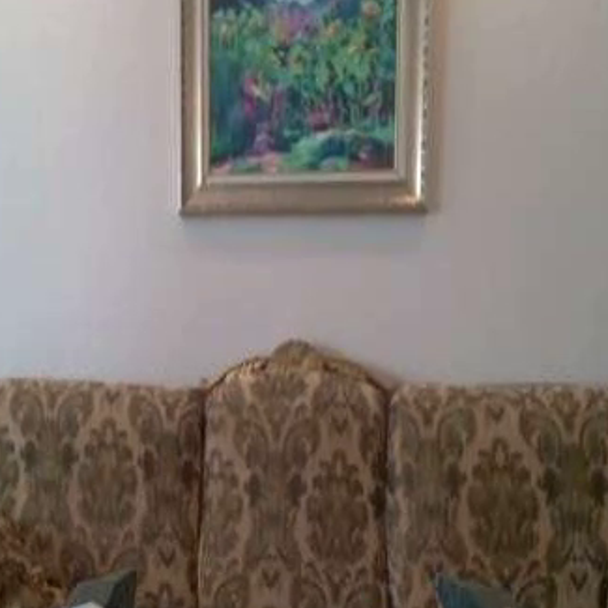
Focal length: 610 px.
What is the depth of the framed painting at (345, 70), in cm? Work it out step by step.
Actual span ≈ 80.6 cm
Opposite edges: (183, 72), (433, 70)
Span in the image = √((433 - 183)² + (72 - 70)²) = 250 px
Distance = focal length × actual span / span in the image = 610 × 80.6 / 250 = 196.7 cm
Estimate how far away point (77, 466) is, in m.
1.796
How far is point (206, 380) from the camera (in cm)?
202.5
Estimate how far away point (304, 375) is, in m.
1.803
